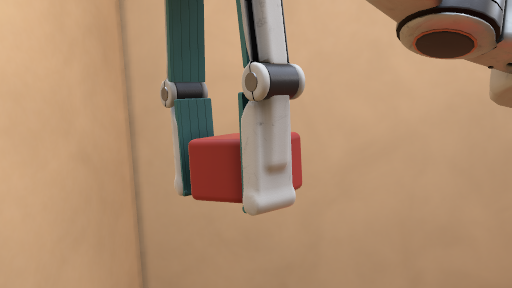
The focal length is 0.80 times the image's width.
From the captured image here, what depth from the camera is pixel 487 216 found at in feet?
5.87

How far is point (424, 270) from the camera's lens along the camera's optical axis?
72.55 inches

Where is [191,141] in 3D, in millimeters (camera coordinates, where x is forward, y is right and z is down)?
(230, -36, -1)

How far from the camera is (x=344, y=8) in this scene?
1776 millimetres

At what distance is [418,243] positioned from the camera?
72.22 inches

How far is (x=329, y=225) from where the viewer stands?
187.2 centimetres

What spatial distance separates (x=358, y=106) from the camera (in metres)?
1.81

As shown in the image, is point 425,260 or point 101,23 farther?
point 425,260

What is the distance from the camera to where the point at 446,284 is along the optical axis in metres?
1.84

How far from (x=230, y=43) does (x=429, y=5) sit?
152.2cm

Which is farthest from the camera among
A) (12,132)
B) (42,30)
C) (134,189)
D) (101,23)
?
(134,189)

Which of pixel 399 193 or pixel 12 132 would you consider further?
pixel 399 193

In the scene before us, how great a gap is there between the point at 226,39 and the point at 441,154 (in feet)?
3.51

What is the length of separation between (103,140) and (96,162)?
10.8 cm

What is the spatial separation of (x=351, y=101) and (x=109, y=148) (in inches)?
41.57

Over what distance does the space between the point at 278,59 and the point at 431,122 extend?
1.76m

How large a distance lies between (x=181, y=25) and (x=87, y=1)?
156.7 centimetres

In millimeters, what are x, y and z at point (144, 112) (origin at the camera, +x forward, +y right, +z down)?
(1920, -519, -147)

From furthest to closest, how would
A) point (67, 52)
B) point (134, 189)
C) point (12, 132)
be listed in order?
1. point (134, 189)
2. point (67, 52)
3. point (12, 132)

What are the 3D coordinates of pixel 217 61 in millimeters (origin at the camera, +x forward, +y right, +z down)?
(1859, -174, -372)

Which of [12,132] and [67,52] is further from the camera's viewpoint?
[67,52]

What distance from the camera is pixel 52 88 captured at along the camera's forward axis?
1.35 meters

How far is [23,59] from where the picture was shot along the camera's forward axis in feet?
3.99
